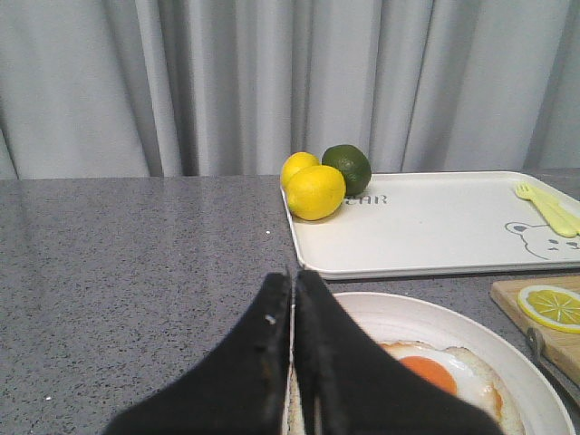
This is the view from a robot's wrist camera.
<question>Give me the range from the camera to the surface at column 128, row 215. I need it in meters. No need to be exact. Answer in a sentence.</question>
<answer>In camera coordinates, the surface at column 128, row 215 has a depth of 0.56 m.</answer>
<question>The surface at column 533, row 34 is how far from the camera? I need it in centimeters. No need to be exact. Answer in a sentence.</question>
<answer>Seen from the camera, the surface at column 533, row 34 lies at a depth of 69 cm.</answer>
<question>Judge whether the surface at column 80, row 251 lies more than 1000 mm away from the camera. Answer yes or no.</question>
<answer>no</answer>
